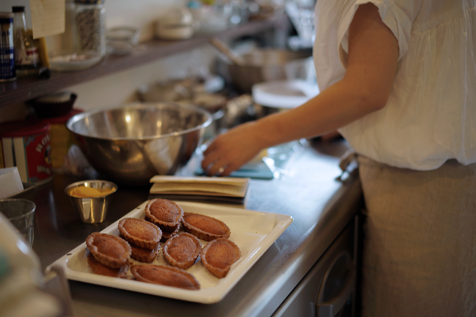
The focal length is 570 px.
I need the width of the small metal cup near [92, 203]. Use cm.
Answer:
Best guess: 6.6 cm.
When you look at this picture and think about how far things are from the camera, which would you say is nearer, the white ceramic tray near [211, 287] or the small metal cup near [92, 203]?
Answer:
Looks like the white ceramic tray.
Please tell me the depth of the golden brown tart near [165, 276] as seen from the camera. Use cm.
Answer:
Depth: 67.2 cm.
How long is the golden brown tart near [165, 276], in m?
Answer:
Somewhere around 0.082 m.
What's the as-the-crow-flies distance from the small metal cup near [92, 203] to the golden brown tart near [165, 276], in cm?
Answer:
Around 18.5 cm.
